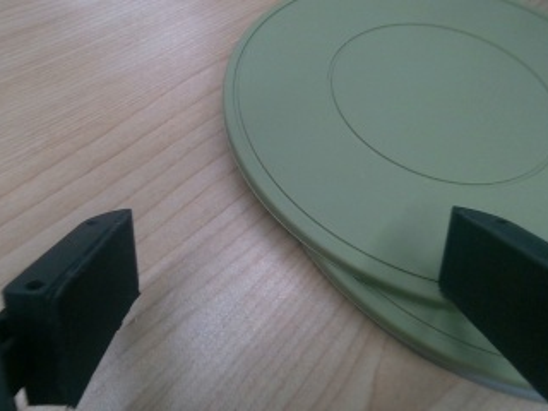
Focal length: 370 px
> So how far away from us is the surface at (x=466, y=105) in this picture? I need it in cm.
The surface at (x=466, y=105) sits about 14.4 cm away.
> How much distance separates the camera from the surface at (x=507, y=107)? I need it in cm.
Roughly 14.5 cm.
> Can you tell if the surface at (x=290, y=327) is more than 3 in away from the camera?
Yes.
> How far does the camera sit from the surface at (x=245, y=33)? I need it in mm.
155 mm.
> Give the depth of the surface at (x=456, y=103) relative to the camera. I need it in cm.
I'd say 14.4 cm.
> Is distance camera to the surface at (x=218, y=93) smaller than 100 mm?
No.
